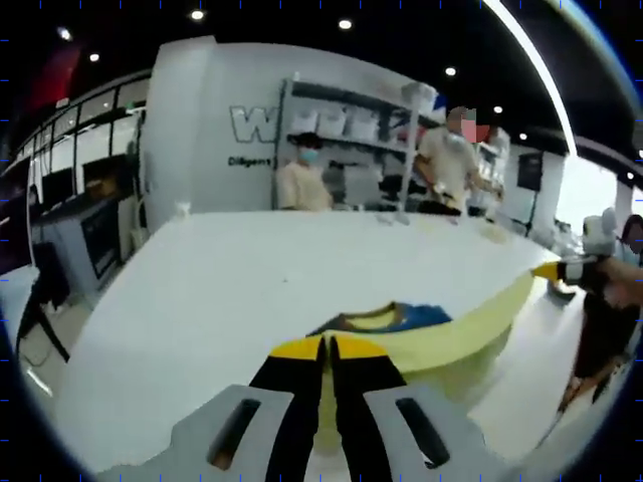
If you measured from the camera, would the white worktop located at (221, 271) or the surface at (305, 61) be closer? In this photo, of the white worktop located at (221, 271) and the surface at (305, 61), the one closer to the camera is the white worktop located at (221, 271).
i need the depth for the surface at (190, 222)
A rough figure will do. Seen from the camera, the surface at (190, 222) lies at a depth of 30 inches.
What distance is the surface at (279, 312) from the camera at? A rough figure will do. Along the camera's viewing axis, the surface at (279, 312) is 15 inches out.
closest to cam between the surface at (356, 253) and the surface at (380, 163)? Out of the surface at (356, 253) and the surface at (380, 163), closest to the camera is the surface at (356, 253).
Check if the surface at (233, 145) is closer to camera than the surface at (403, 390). No
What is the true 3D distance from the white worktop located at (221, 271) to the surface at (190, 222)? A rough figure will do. Measured in 3D, the distance from the white worktop located at (221, 271) to the surface at (190, 222) is 18 inches.
